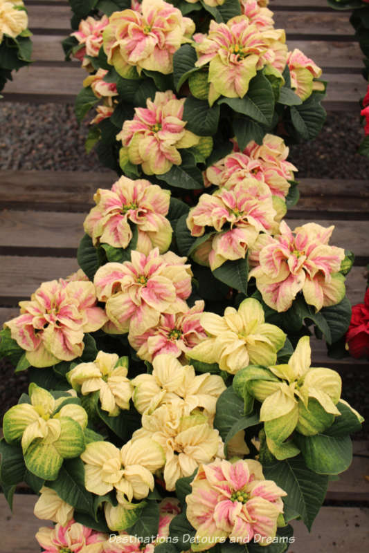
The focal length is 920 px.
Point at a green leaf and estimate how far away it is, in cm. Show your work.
Pixel: (298, 487)
Endpoints: (279, 461), (317, 513)
Size in the image = sqrt((317 - 279)^2 + (513 - 461)^2) = 64 px
Real size ≈ 8.9 cm
Depth = focal length * real size / size in the image = 920 * 8.9 / 64 = 127.9 cm
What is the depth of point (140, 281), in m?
1.51
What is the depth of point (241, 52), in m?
1.67
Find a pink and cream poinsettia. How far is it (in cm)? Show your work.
Pixel: (57, 321)
Endpoints: (23, 349), (94, 289)
Size in the image = sqrt((94 - 23)^2 + (349 - 289)^2) = 93 px
Real size ≈ 15.1 cm
Depth = focal length * real size / size in the image = 920 * 15.1 / 93 = 149.4 cm
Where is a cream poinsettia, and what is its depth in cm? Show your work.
Pixel: (291, 394)
Endpoints: (235, 388), (338, 399)
Size in the image = sqrt((338 - 235)^2 + (399 - 388)^2) = 104 px
Real size ≈ 14.0 cm
Depth = focal length * real size / size in the image = 920 * 14.0 / 104 = 123.8 cm
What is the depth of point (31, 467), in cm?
124.4
